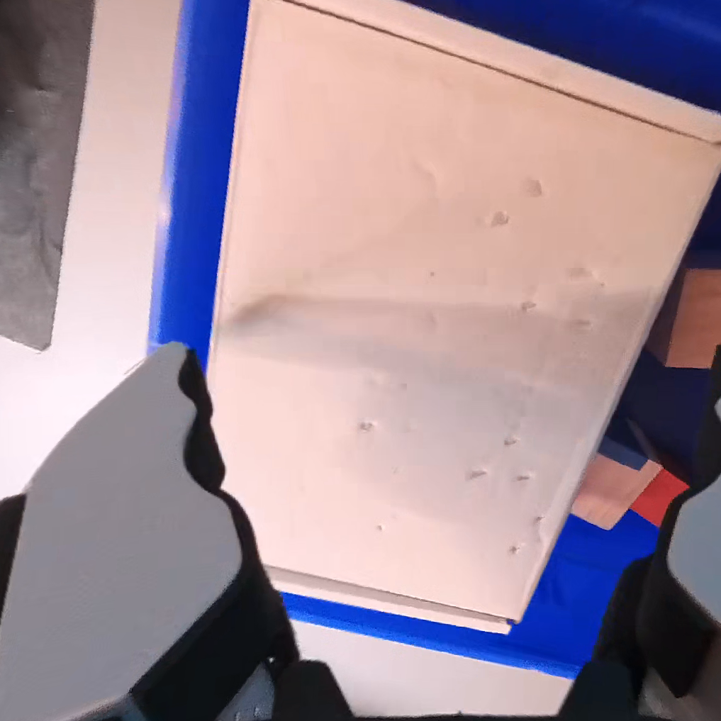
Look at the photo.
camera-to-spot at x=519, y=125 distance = 11.9 cm
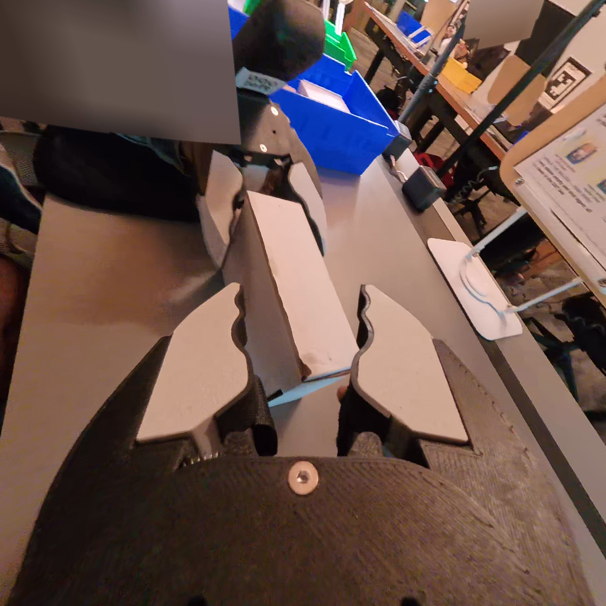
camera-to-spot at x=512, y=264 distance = 201.0 cm
